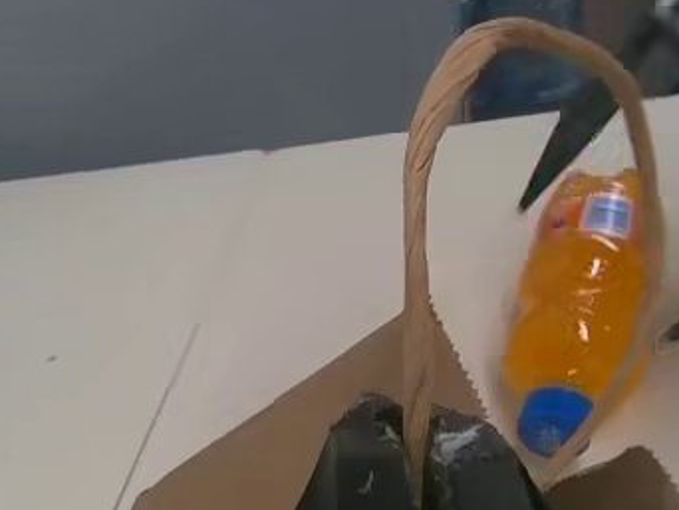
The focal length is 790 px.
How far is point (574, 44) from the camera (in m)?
0.12
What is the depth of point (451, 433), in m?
0.08
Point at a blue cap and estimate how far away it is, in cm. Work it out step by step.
Position in the image: (556, 409)
Edges: (526, 443), (571, 390)
Size in the image = √((571 − 526)² + (443 − 390)²) = 70 px
Actual size ≈ 2.7 cm
Distance from the camera = focal length × actual size / size in the image = 790 × 2.7 / 70 = 30.5 cm
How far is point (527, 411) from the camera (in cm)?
31.1
